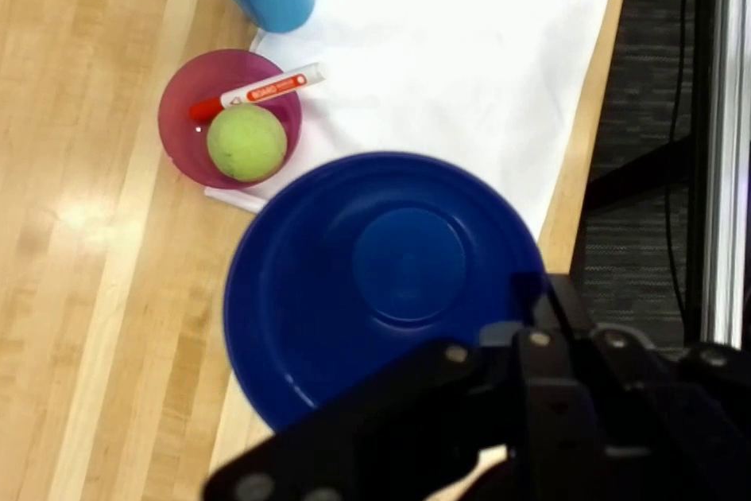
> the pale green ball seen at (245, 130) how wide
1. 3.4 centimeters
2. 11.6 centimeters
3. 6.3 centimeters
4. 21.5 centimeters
3.
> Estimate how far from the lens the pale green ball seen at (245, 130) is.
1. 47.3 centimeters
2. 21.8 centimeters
1.
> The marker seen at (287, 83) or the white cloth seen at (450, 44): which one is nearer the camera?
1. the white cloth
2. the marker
2.
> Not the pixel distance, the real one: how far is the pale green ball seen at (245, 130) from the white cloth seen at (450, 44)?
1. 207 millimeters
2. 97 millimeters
1.
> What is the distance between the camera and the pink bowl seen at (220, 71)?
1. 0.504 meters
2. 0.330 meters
1.
